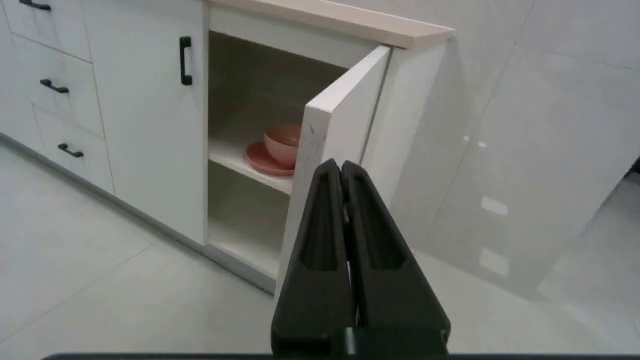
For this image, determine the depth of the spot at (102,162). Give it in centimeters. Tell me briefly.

In this image, the depth of the spot at (102,162) is roughly 113.3 centimeters.

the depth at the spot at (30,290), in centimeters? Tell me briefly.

The spot at (30,290) appears at a camera distance of 87.4 centimeters.

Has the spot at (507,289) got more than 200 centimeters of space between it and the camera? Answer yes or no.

no

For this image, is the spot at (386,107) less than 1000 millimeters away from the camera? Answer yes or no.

yes

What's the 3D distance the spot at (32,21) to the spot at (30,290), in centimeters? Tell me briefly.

The spot at (32,21) and the spot at (30,290) sit about 81.6 centimeters from each other.

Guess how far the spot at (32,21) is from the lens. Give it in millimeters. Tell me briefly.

The spot at (32,21) has a depth from the camera of 1016 millimeters.

